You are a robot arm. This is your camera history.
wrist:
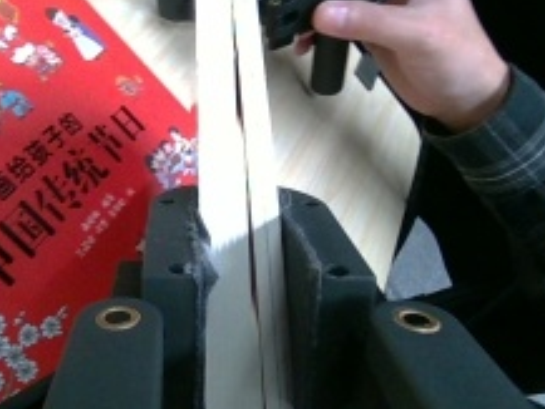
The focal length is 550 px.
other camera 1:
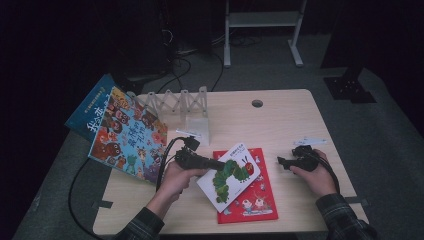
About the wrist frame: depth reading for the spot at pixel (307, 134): 14.8 inches
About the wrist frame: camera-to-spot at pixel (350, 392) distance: 3.2 inches
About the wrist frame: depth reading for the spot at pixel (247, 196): 4.3 inches
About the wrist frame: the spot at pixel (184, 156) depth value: 10.2 inches
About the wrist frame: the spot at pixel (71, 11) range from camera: 9.5 inches
